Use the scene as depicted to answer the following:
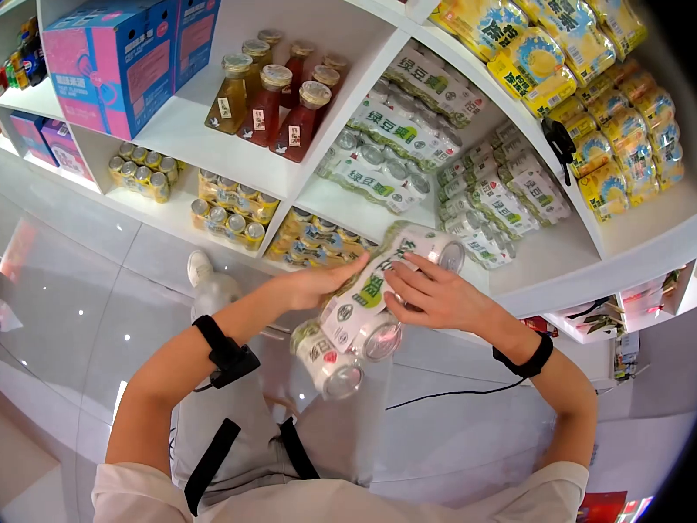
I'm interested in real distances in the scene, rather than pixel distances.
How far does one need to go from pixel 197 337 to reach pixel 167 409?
0.088 m

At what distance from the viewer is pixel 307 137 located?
0.524 meters

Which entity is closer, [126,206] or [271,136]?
[271,136]

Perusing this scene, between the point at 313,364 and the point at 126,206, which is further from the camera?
the point at 126,206

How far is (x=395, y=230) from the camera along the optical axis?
37.4 cm

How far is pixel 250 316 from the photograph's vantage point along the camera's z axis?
0.958 feet

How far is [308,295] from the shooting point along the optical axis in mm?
349

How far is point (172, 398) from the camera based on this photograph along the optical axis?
0.674 ft

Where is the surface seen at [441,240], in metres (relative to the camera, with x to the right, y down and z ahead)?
(0.113, -0.025, 0.312)

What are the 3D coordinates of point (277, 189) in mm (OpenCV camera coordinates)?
(-145, -151, 530)

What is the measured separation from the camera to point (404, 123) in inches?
19.10

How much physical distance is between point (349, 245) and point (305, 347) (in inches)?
16.23

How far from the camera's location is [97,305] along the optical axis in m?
0.647

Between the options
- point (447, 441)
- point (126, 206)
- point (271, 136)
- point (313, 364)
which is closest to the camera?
point (313, 364)

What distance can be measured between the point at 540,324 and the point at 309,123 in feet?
5.566

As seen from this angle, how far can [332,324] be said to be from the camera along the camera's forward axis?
1.093 ft

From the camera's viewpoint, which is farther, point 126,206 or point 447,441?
point 447,441

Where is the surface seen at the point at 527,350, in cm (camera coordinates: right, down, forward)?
(22.6, 10.8, 26.7)

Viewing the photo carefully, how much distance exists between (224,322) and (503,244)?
75.4cm

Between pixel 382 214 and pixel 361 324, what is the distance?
1.276ft

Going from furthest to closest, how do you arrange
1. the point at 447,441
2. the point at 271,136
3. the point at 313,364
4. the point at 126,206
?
the point at 447,441 → the point at 126,206 → the point at 271,136 → the point at 313,364

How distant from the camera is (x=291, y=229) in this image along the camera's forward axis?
0.692 meters

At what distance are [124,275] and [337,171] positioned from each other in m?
0.872
